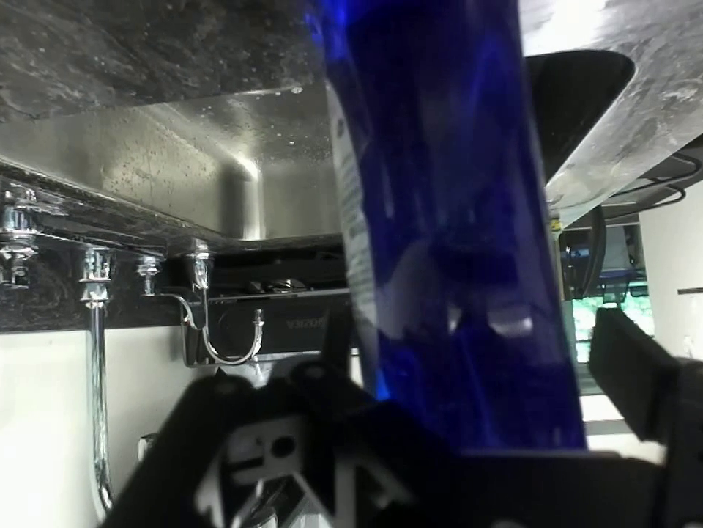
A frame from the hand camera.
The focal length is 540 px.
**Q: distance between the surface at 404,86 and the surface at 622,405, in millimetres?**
102mm

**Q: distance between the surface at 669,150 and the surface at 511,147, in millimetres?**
346mm

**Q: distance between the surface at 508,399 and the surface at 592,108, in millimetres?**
262mm

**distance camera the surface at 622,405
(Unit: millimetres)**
137mm

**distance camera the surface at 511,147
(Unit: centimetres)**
13.8cm

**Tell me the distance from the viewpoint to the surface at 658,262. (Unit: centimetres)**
477.7cm

